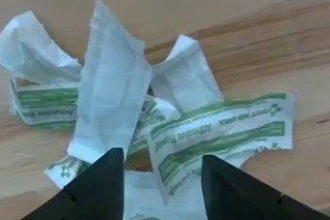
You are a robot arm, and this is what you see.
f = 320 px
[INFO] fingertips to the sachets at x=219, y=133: 0.9 inches
